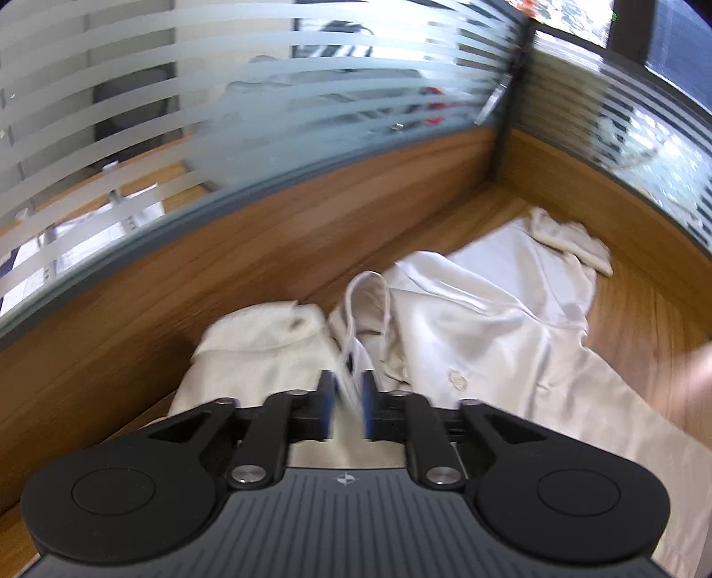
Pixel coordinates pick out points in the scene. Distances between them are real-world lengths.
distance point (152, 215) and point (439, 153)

34.8 centimeters

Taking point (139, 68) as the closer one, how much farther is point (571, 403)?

15.1 centimeters

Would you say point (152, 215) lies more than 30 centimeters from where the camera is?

No

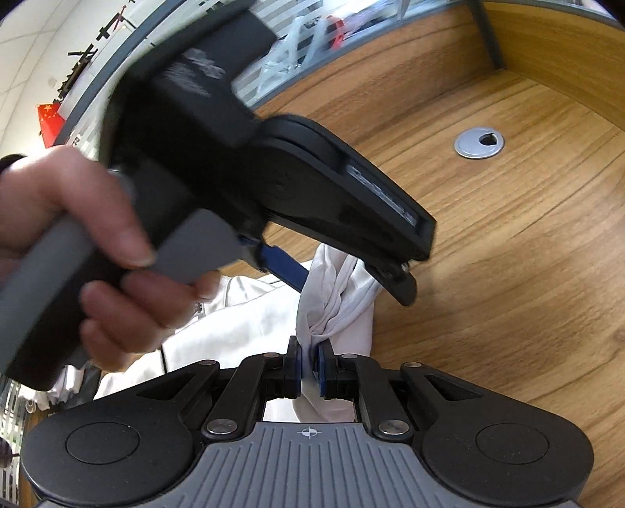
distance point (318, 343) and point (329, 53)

35.8 centimeters

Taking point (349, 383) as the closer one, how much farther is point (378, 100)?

25.5 centimeters

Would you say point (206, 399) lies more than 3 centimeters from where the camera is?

Yes

